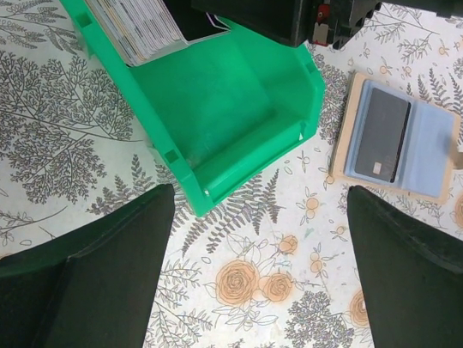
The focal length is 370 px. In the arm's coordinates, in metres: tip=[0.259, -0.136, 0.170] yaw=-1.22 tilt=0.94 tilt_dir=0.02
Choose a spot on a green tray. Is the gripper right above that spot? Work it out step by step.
Green tray: pixel (225, 98)
Where the gripper would land: (182, 168)
Error right in the picture ≈ 0.035 m
Error up in the picture ≈ 0.058 m
Picture right, in the arm's axes = (cos(yaw), sin(yaw)) = (cos(-1.22), sin(-1.22)) = (0.344, -0.939)
Picture up, in the arm's axes = (-sin(yaw), cos(yaw)) = (0.939, 0.344)
Move = error right × picture right + error up × picture up = 0.035 × (0.344, -0.939) + 0.058 × (0.939, 0.344) = (0.067, -0.013) m
New position = tip + move = (0.259, -0.136) + (0.067, -0.013) = (0.326, -0.149) m
Length of the move = √(0.067² + (-0.013)²) = 0.068 m
Lined up (within 0.02 m)? 0.068 ≥ 0.02, so no
